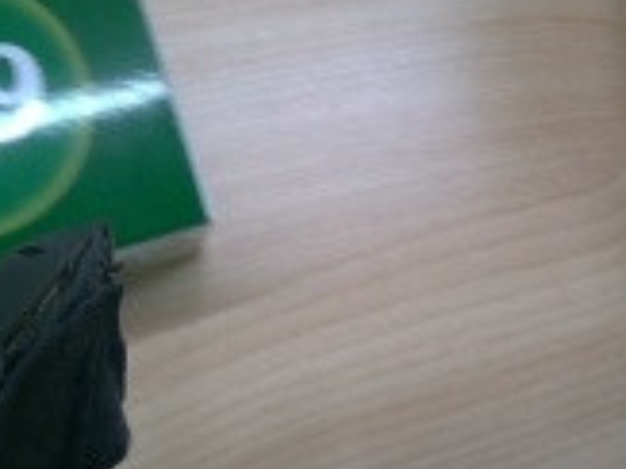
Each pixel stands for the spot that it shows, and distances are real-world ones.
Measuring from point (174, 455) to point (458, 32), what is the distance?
0.157 m

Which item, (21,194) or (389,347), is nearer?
(21,194)

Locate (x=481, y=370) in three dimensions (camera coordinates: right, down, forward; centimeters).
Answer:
(5.3, 4.3, 25.7)

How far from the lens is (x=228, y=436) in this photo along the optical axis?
0.801 ft

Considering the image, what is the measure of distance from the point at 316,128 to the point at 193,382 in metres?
0.085

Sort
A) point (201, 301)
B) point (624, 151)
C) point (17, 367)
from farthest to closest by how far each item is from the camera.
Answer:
point (624, 151) > point (201, 301) > point (17, 367)

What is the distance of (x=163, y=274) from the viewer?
246 mm

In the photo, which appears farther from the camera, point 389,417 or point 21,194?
point 389,417

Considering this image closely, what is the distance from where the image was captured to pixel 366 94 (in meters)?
0.260

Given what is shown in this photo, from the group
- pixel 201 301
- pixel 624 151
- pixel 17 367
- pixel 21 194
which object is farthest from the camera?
pixel 624 151

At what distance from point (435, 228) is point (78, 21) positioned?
12.9cm

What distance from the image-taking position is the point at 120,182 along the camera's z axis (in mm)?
171

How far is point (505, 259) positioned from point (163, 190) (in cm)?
12.9

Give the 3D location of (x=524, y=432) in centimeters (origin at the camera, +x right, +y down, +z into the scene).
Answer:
(6.6, 6.2, 25.7)

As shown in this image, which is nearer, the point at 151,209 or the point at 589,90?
the point at 151,209

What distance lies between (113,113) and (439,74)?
0.125 meters

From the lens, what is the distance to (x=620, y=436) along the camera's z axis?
26.2 centimetres

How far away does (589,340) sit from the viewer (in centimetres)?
26.3

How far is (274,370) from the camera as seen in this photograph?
24.8 cm

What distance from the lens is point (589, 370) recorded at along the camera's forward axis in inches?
10.32

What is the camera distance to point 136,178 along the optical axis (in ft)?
0.564

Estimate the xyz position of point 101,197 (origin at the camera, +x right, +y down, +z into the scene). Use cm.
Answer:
(-4.3, -0.7, 17.0)

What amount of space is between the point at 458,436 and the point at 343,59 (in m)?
0.122
